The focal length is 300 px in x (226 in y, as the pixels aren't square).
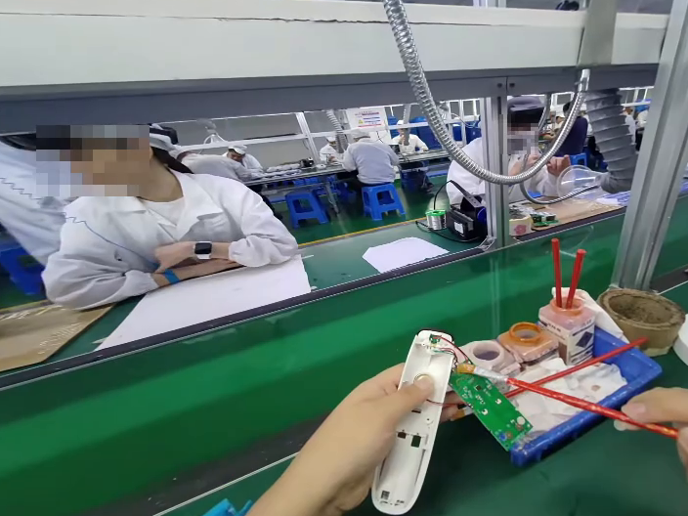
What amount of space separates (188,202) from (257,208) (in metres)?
0.16

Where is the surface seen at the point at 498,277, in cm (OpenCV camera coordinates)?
(43.6, 7.6, 79.4)

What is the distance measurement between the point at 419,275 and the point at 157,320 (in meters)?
0.55

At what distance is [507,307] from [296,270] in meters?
0.65

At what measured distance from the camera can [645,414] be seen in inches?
5.54

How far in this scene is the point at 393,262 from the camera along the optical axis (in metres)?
0.77

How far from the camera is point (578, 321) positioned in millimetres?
297

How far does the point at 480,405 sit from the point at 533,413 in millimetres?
108

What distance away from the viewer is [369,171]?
11.509 ft

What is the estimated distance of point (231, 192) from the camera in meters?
0.93

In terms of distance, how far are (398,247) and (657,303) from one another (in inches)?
24.09

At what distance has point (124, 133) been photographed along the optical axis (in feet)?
2.60

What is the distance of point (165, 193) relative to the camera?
2.978 feet

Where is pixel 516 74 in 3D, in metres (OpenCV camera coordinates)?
(0.306, -0.448, 0.469)

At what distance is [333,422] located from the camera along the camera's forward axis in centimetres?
21.5

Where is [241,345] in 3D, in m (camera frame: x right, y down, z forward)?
(-0.167, 0.200, 0.611)

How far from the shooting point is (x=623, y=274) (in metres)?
0.40
